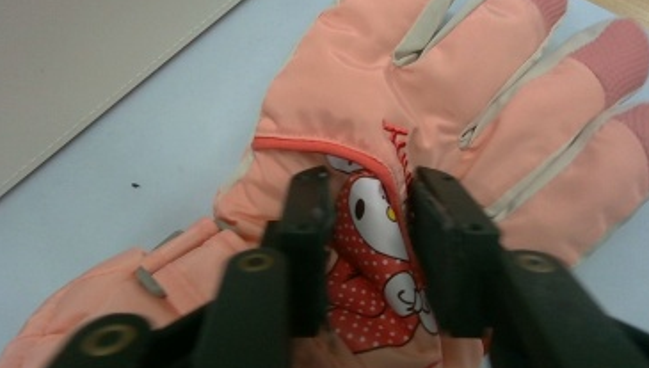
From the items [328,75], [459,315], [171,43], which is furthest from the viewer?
[171,43]

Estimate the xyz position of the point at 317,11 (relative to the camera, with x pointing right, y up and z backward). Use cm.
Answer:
(-0.3, 7.5, -16.7)

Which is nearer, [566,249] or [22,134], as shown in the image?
[566,249]

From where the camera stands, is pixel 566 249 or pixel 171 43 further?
pixel 171 43

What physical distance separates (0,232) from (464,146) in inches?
6.53

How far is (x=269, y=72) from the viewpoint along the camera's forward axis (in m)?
0.158

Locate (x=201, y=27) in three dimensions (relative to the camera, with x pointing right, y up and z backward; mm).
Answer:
(-52, 67, -165)

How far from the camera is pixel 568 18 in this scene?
0.504 feet

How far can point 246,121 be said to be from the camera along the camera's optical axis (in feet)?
0.495

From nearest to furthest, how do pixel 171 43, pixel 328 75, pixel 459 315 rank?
1. pixel 459 315
2. pixel 328 75
3. pixel 171 43

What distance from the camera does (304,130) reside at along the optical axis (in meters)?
0.112

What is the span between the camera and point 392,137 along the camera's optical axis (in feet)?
0.363

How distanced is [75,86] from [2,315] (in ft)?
0.269

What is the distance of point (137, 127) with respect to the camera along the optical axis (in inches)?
6.06

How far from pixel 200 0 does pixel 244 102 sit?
0.047m

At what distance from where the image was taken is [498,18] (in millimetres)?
118

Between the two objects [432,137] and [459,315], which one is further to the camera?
[432,137]

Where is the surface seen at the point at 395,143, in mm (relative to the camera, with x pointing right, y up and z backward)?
(20, 12, -110)

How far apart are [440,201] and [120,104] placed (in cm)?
13.6

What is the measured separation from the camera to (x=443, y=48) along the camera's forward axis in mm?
118

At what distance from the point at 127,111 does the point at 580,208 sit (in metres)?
0.162

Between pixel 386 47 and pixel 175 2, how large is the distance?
8.7cm

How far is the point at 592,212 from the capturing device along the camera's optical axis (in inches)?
3.82
